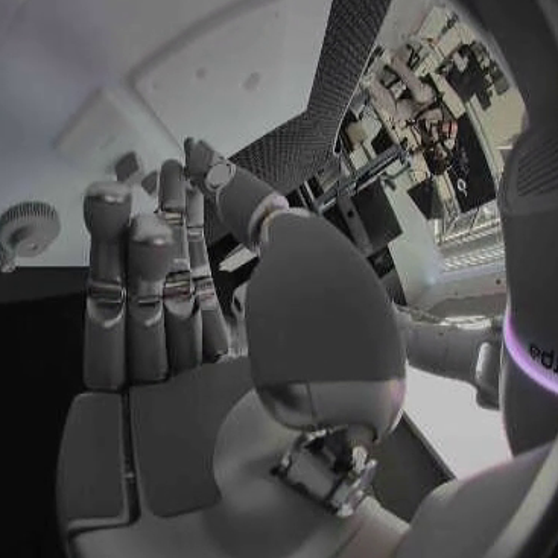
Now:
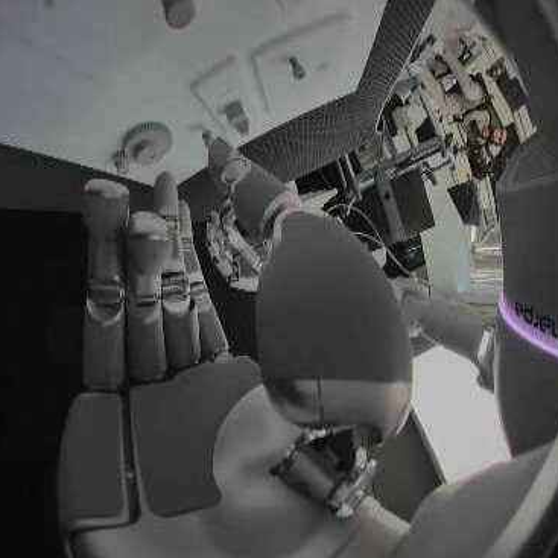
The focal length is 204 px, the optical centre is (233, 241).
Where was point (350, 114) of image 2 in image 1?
[302, 139]
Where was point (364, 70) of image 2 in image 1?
[314, 80]
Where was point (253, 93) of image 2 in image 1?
[149, 137]
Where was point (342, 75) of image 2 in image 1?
[286, 91]
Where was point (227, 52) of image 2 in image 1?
[87, 84]
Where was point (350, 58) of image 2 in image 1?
[294, 63]
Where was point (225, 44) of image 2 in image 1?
[79, 73]
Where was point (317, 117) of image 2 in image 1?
[260, 150]
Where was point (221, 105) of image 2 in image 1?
[109, 163]
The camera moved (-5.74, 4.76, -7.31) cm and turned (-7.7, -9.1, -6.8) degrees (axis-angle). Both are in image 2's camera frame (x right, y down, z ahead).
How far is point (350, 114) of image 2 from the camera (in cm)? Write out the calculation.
Match in image 1: (302, 139)
Lens distortion: too large to triangulate
Estimated depth ≈ 37.3 cm
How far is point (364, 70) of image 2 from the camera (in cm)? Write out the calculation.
Match in image 1: (314, 80)
Lens distortion: too large to triangulate
Estimated depth ≈ 24.1 cm
